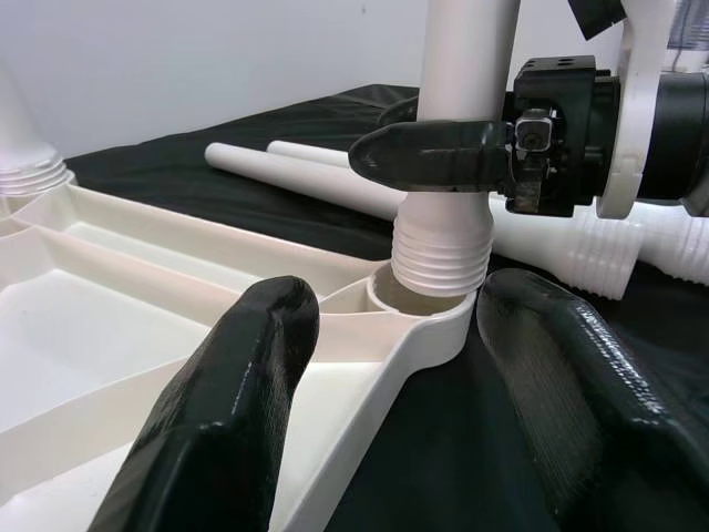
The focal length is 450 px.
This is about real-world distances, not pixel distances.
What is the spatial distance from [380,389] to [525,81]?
0.421ft

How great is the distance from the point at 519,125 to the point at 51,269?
0.324m

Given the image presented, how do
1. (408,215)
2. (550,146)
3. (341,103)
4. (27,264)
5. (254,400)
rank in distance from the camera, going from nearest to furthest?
(254,400)
(550,146)
(408,215)
(27,264)
(341,103)

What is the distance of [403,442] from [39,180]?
0.348 metres

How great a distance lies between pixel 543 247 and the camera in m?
0.282

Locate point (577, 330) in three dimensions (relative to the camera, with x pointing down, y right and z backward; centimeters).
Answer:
(1.0, 3.4, -6.8)

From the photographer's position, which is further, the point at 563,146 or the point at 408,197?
the point at 408,197

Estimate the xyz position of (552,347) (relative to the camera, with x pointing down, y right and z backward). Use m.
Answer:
(0.012, 0.030, -0.070)

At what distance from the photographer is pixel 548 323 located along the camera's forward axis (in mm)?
72

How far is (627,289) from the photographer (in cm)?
29.3

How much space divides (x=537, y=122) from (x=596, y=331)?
10.3 cm

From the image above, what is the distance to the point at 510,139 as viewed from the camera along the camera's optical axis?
0.505ft

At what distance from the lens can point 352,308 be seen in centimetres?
23.5

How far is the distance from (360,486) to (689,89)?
18.4 centimetres

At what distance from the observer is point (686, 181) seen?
5.93 inches

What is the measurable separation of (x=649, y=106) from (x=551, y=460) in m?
0.125

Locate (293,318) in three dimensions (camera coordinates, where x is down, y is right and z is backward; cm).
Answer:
(1.0, -1.2, -8.4)

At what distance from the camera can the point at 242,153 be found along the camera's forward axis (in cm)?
47.1

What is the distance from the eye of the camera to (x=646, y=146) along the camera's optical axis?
14.4 cm

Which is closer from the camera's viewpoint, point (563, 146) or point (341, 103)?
point (563, 146)

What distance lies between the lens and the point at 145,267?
268mm

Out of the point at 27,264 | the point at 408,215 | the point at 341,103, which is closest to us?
the point at 408,215

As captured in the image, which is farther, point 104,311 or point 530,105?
point 104,311
